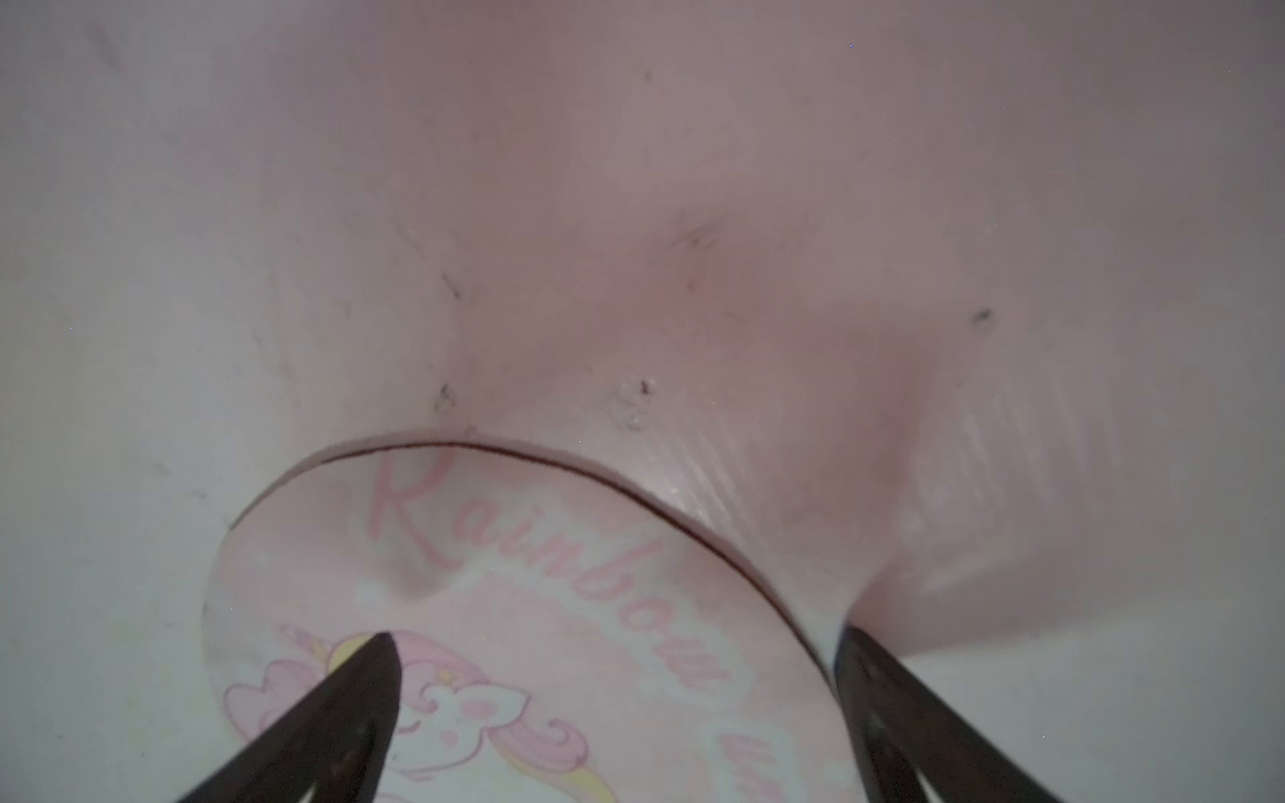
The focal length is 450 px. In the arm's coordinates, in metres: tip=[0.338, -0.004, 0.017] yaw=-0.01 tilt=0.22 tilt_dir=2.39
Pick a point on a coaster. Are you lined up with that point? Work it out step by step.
Coaster: at (604, 670)
Spot straight below the gripper: (635, 629)
Gap right in the image: about -0.007 m
Gap up in the image: about -0.013 m
Image right, in the arm's axes = (cos(yaw), sin(yaw)) = (cos(-0.01), sin(-0.01)) = (1.000, -0.010)
Image up, in the arm's axes = (-sin(yaw), cos(yaw)) = (0.010, 1.000)
Move = gap right * image right + gap up * image up = -0.007 * (1.000, -0.010) + (-0.013) * (0.010, 1.000) = (-0.007, -0.013) m
Goal = tip + move = (0.338, -0.004) + (-0.007, -0.013) = (0.331, -0.017) m
Distance to move = sqrt((-0.007)^2 + (-0.013)^2) = 0.015 m
Lined up (within 0.02 m)? 0.015 < 0.02, so yes
